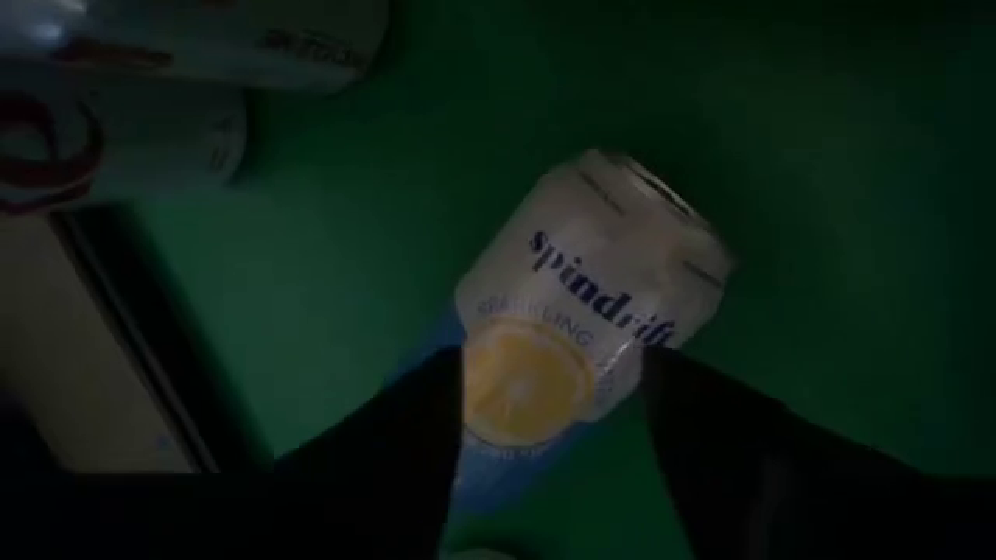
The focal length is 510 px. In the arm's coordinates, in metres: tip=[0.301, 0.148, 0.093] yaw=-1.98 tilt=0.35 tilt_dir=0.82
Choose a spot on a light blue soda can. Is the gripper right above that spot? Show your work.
Light blue soda can: pixel (599, 279)
Spot straight below the gripper: (576, 329)
Offset right in the picture ≈ 0.006 m
Offset up in the picture ≈ 0.014 m
Picture right, in the arm's axes = (cos(yaw), sin(yaw)) = (cos(-1.98), sin(-1.98)) = (-0.398, -0.917)
Picture up, in the arm's axes = (-sin(yaw), cos(yaw)) = (0.917, -0.398)
Move = offset right × picture right + offset up × picture up = 0.006 × (-0.398, -0.917) + 0.014 × (0.917, -0.398) = (0.010, -0.011) m
Target = tip + move = (0.301, 0.148) + (0.010, -0.011) = (0.311, 0.137) m
Length of the move = √(0.010² + (-0.011)²) = 0.015 m
Lined up (within 0.02 m)? 0.015 < 0.02, so yes
